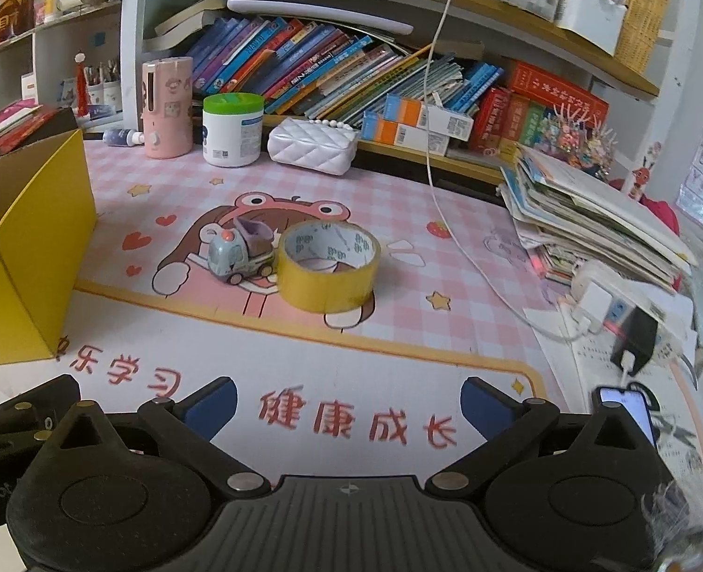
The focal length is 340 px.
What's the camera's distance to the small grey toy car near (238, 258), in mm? About 293 mm
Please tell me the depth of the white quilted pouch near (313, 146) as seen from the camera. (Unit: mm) About 472 mm
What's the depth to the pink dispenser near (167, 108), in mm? About 438 mm
